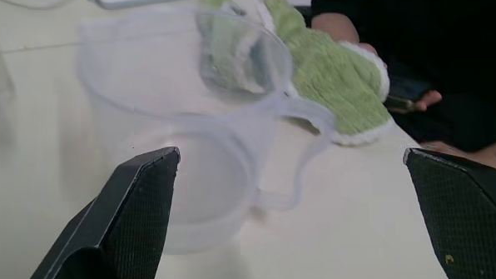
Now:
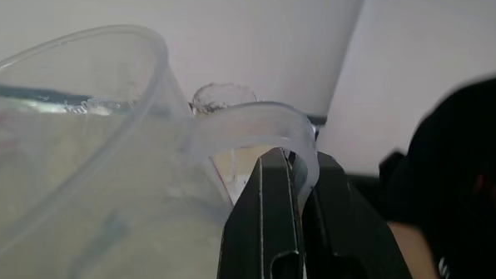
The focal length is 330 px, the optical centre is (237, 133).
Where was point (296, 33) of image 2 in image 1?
out of view
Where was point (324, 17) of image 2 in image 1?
out of view
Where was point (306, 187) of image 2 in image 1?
on the gripper
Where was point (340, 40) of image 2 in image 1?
out of view
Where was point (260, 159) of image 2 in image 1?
on the gripper
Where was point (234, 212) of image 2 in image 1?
on the gripper
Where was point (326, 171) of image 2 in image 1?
on the gripper
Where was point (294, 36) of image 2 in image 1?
out of view
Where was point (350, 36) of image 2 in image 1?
out of view
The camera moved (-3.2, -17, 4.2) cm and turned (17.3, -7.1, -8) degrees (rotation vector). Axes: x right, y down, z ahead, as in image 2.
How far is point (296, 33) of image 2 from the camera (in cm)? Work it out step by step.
In image 1: out of view, so can't triangulate
Depth by eye: about 84.3 cm
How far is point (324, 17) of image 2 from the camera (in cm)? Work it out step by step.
In image 1: out of view, so can't triangulate
Depth by eye: about 83.9 cm
